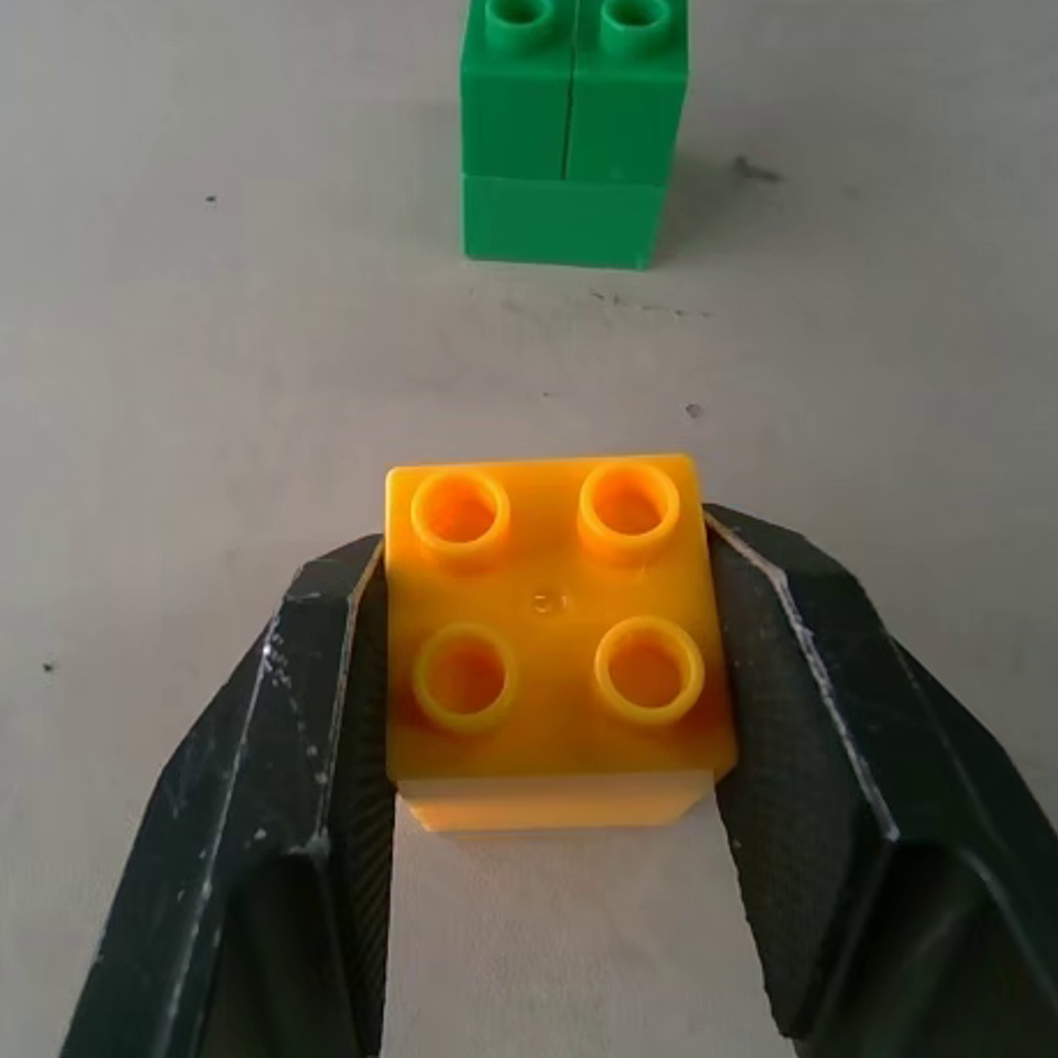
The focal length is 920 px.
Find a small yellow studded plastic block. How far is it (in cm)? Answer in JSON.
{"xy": [555, 641], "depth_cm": 8.7}
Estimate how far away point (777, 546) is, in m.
0.084
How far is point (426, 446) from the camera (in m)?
0.133
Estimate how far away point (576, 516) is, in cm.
9.2
